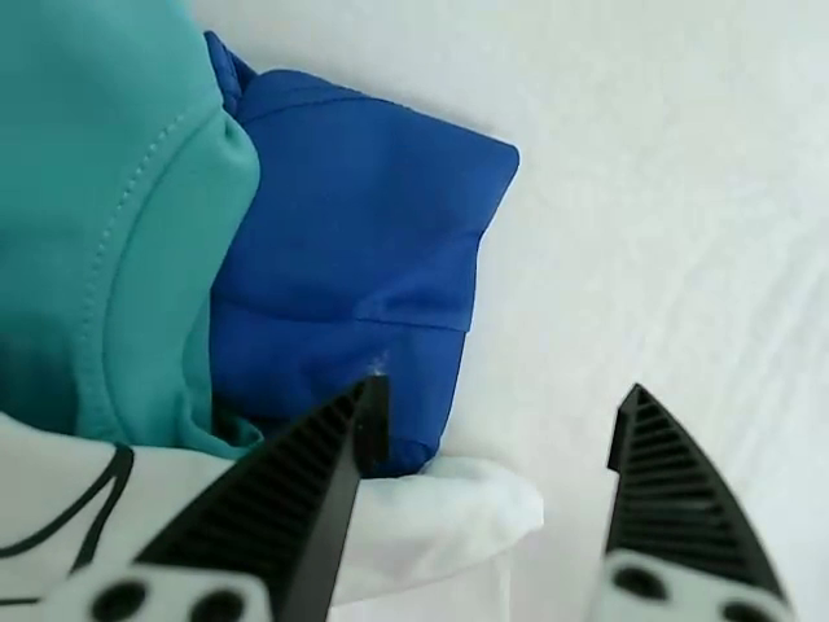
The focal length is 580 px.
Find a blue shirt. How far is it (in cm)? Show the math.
Location: (351, 259)
Endpoints: (271, 427), (363, 95)
Size in pixels = √((363 − 271)² + (427 − 95)²) = 345 px
True size ≈ 9.6 cm
Depth = focal length × true size ÷ size in pixels = 580 × 9.6 ÷ 345 = 16.1 cm
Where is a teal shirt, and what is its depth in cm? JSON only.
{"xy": [105, 195], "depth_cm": 12.6}
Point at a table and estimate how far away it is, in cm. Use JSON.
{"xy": [674, 195], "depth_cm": 17.6}
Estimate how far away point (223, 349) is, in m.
0.15
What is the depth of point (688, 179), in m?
0.17
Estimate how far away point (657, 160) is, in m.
0.17
